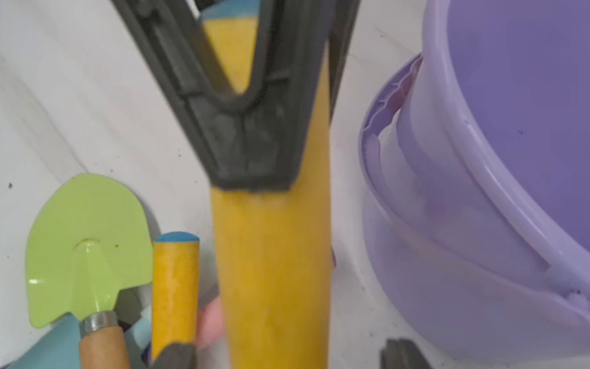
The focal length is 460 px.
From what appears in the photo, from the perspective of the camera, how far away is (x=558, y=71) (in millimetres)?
309

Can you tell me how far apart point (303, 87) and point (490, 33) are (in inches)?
10.42

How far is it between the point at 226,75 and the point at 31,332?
26.0 centimetres

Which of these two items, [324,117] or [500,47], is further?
[500,47]

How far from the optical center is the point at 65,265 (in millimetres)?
284

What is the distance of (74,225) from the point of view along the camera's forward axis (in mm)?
300

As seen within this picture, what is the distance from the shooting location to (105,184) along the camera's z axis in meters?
0.321

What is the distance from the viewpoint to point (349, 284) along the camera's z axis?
1.089ft

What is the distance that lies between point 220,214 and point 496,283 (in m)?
0.145

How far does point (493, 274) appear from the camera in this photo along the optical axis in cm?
19.7

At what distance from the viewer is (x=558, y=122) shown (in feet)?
1.098

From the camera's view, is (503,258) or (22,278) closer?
(503,258)

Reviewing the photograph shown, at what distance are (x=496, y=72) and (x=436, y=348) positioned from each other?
0.180 meters

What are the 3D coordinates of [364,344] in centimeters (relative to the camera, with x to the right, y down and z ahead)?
(4.5, 9.3, 31.7)

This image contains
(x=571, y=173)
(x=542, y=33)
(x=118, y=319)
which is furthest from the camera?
(x=571, y=173)

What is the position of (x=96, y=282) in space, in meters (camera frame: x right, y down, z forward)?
(-0.115, 0.050, 0.276)

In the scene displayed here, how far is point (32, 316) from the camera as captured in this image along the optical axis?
0.898ft

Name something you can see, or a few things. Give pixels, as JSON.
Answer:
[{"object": "handle", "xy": [268, 276]}]
